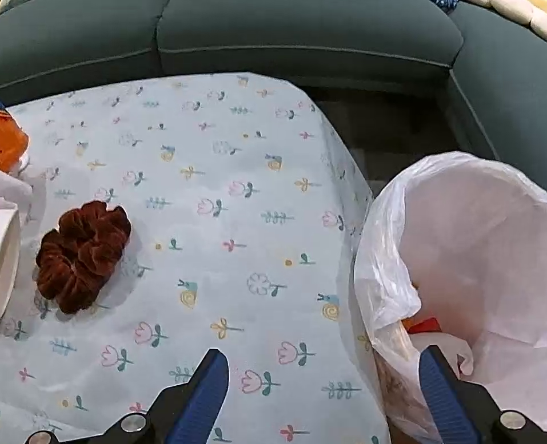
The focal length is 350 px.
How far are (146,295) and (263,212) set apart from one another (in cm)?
10.9

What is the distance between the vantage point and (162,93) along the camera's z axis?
36.1cm

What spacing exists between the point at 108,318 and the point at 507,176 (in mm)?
366

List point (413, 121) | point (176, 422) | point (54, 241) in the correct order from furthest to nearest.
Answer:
point (413, 121) → point (54, 241) → point (176, 422)

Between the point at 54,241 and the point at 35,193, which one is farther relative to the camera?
the point at 35,193

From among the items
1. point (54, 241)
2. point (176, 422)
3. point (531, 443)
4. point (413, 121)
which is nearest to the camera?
point (531, 443)

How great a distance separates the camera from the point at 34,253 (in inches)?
9.68

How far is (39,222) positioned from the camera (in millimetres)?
262

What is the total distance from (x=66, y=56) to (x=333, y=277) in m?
0.77

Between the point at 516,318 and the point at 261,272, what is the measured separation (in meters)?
0.30

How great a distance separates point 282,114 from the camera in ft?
1.13

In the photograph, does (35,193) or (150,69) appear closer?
(35,193)

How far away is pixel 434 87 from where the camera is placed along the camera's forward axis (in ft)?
2.57

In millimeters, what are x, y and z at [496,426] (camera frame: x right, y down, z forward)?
(51, 47, 60)

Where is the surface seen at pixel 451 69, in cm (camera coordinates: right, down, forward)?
(40.9, -37.9, 71.2)

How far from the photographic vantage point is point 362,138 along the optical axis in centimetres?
98.5

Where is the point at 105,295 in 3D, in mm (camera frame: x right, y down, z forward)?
(-123, 50, 230)

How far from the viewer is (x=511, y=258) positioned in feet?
1.08

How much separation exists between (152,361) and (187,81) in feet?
0.98

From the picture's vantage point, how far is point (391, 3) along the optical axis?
0.69 metres

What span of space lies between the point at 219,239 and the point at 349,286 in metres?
0.10

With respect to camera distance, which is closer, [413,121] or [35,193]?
[35,193]

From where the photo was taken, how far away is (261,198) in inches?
11.11
